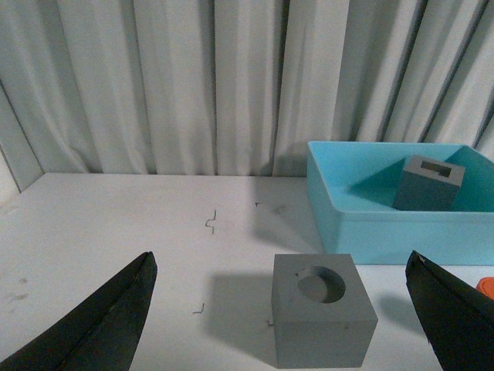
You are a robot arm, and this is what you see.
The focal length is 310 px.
Distance the end effector must still advance to draw level with the round-recess cube @ 321,309, in cm? Roughly is fine.
12cm

Is the round-recess cube @ 321,309 left or right of the robot hand?
right

How far is the round-recess cube @ 321,309 displaced vertically from the end effector's aim, in the end effector frame, in cm? Roughly is fine.
17cm down

